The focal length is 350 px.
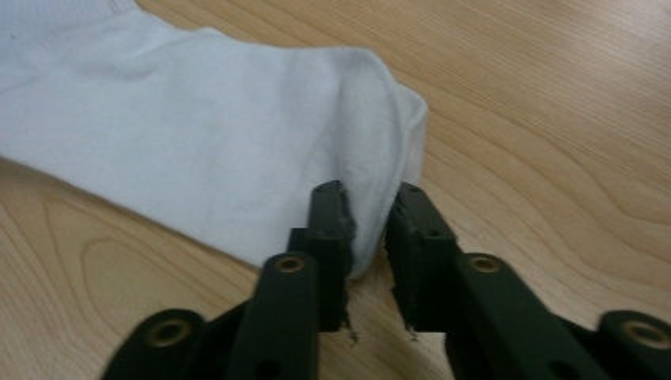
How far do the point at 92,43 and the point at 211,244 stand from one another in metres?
0.12

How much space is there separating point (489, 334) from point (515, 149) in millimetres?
97

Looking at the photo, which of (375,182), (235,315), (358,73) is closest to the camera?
(235,315)

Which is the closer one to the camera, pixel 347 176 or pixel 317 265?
pixel 317 265

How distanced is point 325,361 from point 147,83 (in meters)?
0.13

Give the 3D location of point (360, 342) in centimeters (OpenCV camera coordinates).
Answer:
(0.8, 4.8, 10.6)

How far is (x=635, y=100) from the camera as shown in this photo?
0.14m

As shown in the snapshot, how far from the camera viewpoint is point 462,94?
5.67 inches

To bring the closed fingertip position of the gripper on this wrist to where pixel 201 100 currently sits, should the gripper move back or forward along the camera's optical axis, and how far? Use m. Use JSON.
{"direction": "forward", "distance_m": 0.020}

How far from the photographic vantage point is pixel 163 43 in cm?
15.5

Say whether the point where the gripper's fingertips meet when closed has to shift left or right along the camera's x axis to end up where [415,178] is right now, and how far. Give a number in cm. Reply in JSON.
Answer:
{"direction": "right", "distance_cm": 2.0}

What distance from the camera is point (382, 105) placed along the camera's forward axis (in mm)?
106

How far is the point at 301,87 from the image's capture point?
129 mm

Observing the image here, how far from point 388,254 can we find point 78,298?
10.7 cm

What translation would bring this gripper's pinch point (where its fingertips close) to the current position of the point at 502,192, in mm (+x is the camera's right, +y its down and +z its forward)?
(52, -6, 12)

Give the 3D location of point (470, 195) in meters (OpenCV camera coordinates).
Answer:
(0.049, 0.002, 0.125)

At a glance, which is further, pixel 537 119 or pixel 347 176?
pixel 537 119

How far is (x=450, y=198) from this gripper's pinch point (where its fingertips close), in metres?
0.04

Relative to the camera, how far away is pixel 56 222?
0.422ft

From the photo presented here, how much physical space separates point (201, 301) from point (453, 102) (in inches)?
4.81

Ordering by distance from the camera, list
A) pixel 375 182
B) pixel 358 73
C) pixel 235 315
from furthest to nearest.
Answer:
1. pixel 358 73
2. pixel 375 182
3. pixel 235 315

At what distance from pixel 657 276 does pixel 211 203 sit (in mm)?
145

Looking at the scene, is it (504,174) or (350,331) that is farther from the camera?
(504,174)

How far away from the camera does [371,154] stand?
0.317ft

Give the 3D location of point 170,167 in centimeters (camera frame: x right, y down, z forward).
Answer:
(-5.6, -0.8, 11.7)

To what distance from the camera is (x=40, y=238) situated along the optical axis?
0.13 metres

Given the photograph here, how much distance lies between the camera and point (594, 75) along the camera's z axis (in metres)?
0.14
